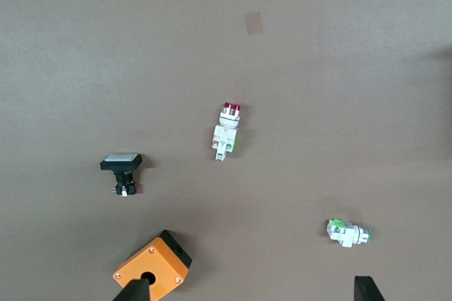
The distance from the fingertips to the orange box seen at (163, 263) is 14.7 in.
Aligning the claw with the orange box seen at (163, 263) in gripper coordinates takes 6.0 in left and 4.8 in down.
